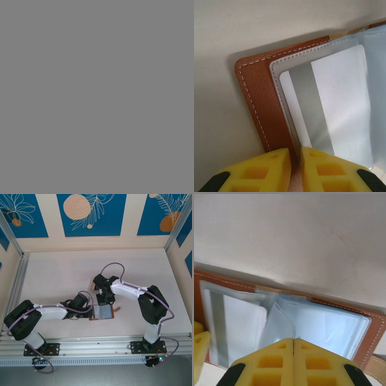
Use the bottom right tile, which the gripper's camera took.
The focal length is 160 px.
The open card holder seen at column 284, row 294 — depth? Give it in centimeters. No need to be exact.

Maybe 12 cm.

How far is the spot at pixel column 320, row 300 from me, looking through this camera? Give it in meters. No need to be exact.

I'd say 0.12 m.

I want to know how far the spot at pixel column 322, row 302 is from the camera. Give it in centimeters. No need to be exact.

Estimated at 12 cm.

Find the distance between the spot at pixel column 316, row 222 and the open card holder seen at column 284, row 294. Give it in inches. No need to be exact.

Looks like 2 in.

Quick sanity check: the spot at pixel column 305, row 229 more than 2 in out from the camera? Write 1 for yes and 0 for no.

1

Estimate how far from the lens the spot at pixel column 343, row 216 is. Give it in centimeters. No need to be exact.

It's roughly 10 cm from the lens.

